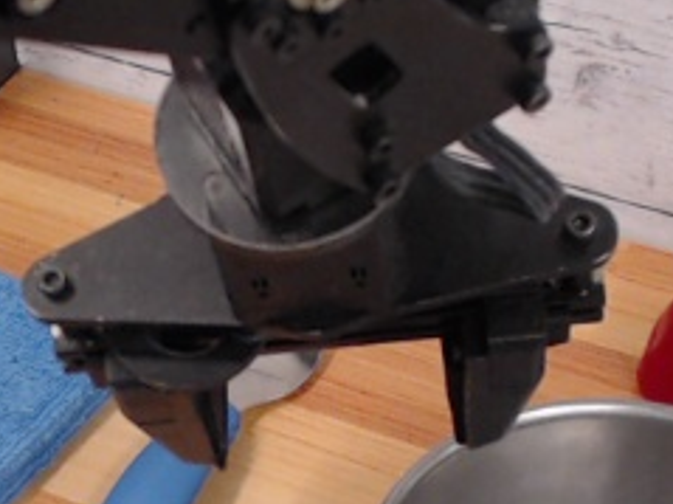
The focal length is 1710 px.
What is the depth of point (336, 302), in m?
0.28
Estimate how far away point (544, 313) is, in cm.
30.2
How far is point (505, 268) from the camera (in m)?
0.29
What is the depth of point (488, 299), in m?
0.30
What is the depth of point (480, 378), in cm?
31.2
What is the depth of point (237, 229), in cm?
24.8
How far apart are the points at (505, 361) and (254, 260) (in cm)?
7.1
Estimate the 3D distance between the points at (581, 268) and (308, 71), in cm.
10.3
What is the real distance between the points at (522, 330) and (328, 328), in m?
0.04
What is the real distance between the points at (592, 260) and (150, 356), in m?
0.08
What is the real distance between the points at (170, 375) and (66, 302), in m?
0.03
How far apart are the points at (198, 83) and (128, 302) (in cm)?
7.0
